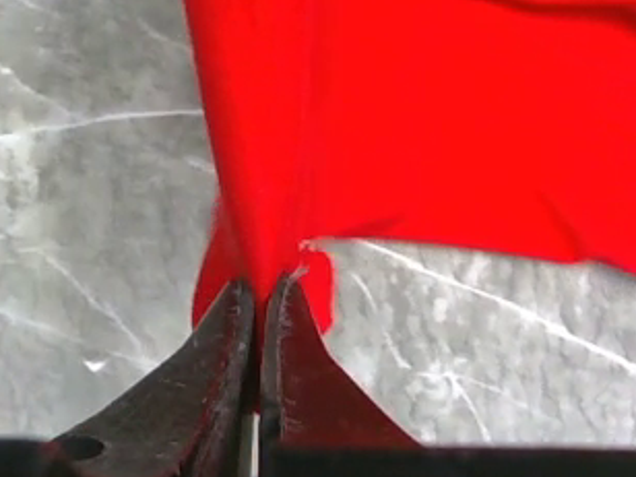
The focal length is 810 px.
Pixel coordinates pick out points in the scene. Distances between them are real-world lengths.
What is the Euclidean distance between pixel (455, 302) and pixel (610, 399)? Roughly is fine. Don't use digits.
Eight centimetres.
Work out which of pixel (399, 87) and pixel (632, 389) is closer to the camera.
Pixel (399, 87).
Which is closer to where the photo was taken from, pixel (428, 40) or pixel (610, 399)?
Pixel (428, 40).
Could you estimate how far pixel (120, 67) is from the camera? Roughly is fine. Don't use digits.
Twenty-eight centimetres.
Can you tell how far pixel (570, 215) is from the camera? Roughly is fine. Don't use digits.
Thirty-two centimetres.
